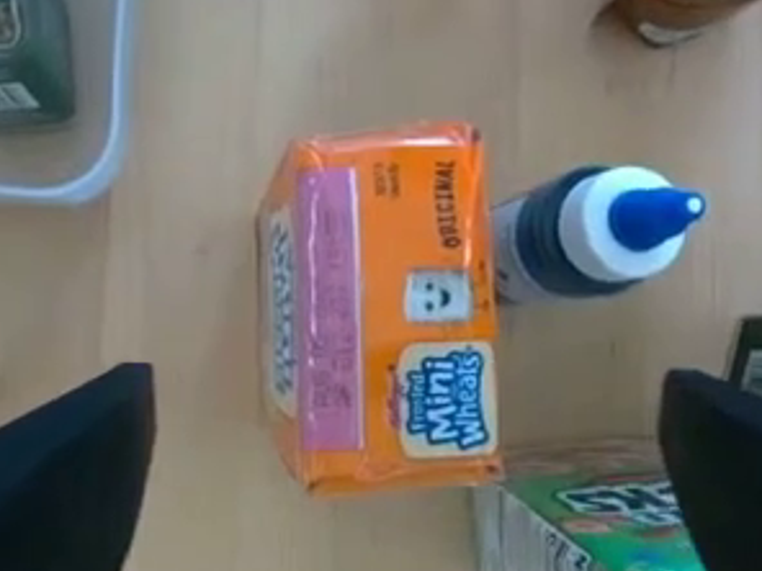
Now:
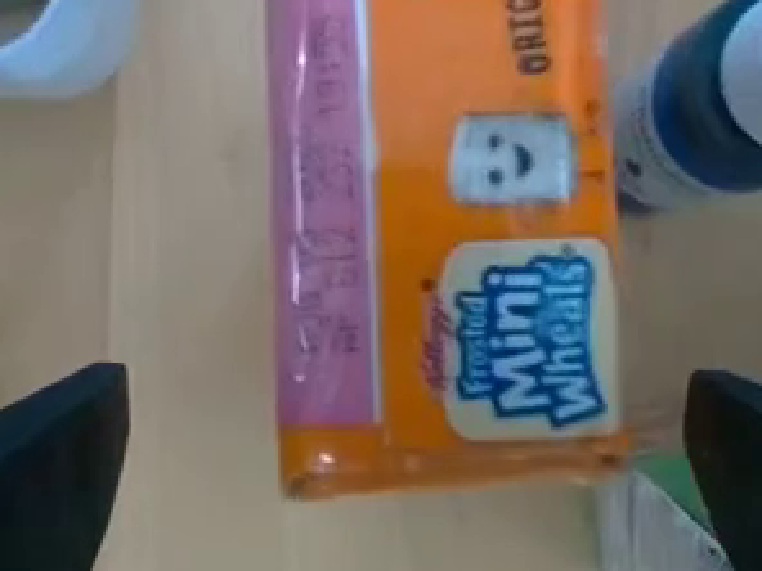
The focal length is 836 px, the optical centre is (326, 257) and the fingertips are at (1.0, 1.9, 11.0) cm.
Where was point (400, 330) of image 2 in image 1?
[375, 393]
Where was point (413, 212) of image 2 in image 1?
[382, 325]
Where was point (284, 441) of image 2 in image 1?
[305, 457]
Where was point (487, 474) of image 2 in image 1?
[421, 479]
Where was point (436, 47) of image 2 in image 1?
[397, 231]
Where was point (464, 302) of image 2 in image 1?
[411, 377]
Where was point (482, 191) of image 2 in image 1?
[422, 314]
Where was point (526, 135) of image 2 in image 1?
[447, 282]
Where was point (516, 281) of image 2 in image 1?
[440, 366]
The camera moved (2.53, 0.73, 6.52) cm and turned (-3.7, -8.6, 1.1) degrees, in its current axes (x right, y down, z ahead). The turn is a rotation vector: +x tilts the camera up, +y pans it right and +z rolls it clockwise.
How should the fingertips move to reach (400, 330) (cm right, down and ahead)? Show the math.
Same point in image 1: (375, 393)
Lens distortion: small
With the camera's turn undone = (375, 393) rotated by (3.7, 8.6, -1.1) degrees = (504, 338)
Disparity in x = 504 - 400 = 104 px
Pixels from centre = 504 - 326 = 178 px
Depth = (focal length * move right - pixels from centre * move ahead) / disparity = (836 * 2.53 - 178 * 6.52) / 104 = (2115.08 - 1160.56) / 104 = 954.52 / 104 = 9.2 cm
Right of the camera = (x - centre x) * depth / focal length = (400 - 326) * 9.2 / 836 = 0.8 cm
Down from the camera = (y - centre y) * depth / focal length = (330 - 257) * 9.2 / 836 = 0.8 cm
From the fingertips = (right, down, depth) - fingertips = (0.8, 0.8, 9.2) - (1.0, 1.9, 11.0) = (-0.2, -1.1, -1.8) cm
If I closed now, would that point be between the fingertips? maybe
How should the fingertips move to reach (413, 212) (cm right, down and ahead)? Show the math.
Same point in image 1: (382, 325)
Lens distortion: small
With the camera's turn undone = (382, 325) rotated by (3.7, 8.6, -1.1) degrees = (511, 269)
Disparity in x = 511 - 413 = 98 px
Pixels from centre = 511 - 326 = 185 px
Depth = (focal length * move right - pixels from centre * move ahead) / disparity = (836 * 2.53 - 185 * 6.52) / 98 = (2115.08 - 1206.2) / 98 = 908.88 / 98 = 9.3 cm
Right of the camera = (x - centre x) * depth / focal length = (413 - 326) * 9.3 / 836 = 1.0 cm
Down from the camera = (y - centre y) * depth / focal length = (212 - 257) * 9.3 / 836 = -0.5 cm
From the fingertips = (right, down, depth) - fingertips = (1.0, -0.5, 9.3) - (1.0, 1.9, 11.0) = (0.0, -2.4, -1.7) cm
If I closed now, would that point be between the fingertips? no
